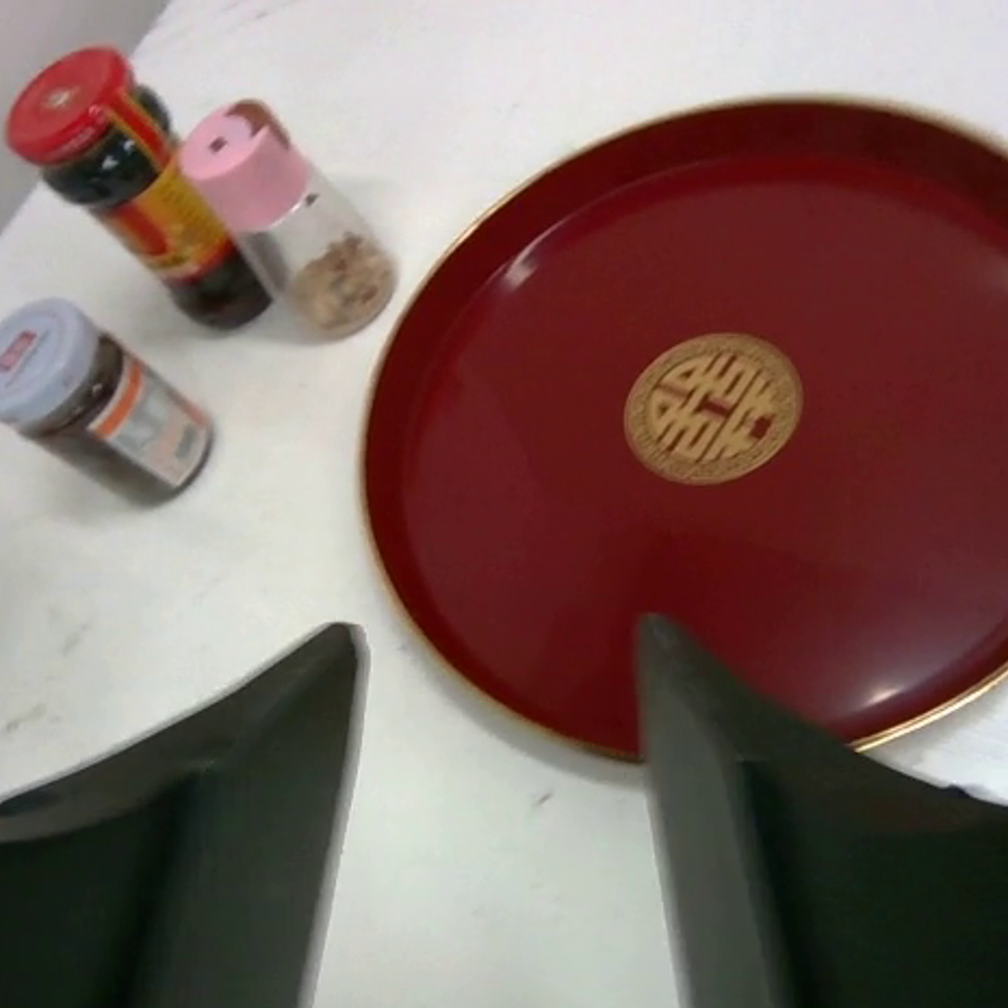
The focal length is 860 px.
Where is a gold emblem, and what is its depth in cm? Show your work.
Pixel: (712, 410)
Opposite edges: (627, 408), (800, 408)
Size in the image = 800 - 627 = 173 px
True size: about 7.1 cm
Distance from the camera = focal length * true size / size in the image = 860 * 7.1 / 173 = 35.3 cm
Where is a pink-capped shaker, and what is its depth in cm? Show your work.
Pixel: (308, 243)
Opposite edges: (213, 115), (367, 324)
Size in the image = sqrt((367 - 213)^2 + (324 - 115)^2) = 260 px
True size: about 11.6 cm
Distance from the camera = focal length * true size / size in the image = 860 * 11.6 / 260 = 38.4 cm
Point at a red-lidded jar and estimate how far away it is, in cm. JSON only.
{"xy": [85, 124], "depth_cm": 36.5}
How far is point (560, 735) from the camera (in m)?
0.29
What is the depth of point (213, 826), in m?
0.08
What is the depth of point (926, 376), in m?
0.33
